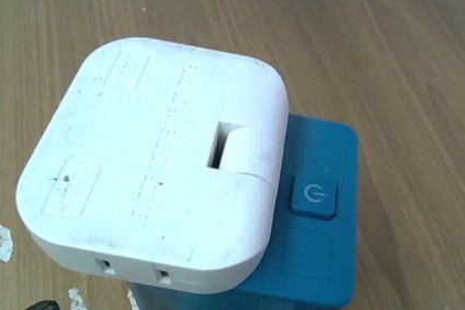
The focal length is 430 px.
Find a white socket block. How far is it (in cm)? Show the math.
Position in the image: (147, 185)
Edge pixels: (39, 141), (276, 185)
Apparent span = sqrt((276 - 39)**2 + (185 - 141)**2) = 241 px
Physical span ~ 5.6 cm
Depth = focal length * physical span / apparent span = 430 * 5.6 / 241 = 10.0 cm
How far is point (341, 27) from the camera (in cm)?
29.7
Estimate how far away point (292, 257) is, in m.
0.109
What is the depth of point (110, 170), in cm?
9.7
